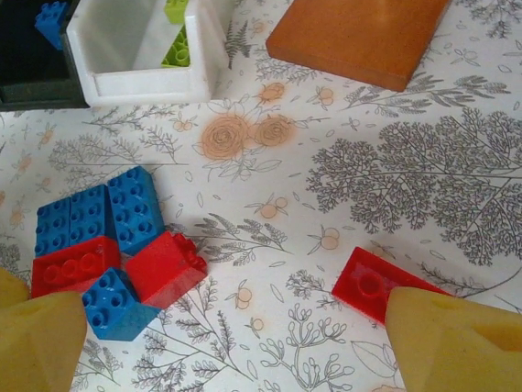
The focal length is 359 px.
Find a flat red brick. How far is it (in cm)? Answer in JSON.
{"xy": [380, 286], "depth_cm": 19.5}
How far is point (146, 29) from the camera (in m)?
0.390
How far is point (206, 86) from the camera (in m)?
0.284
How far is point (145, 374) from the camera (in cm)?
23.5
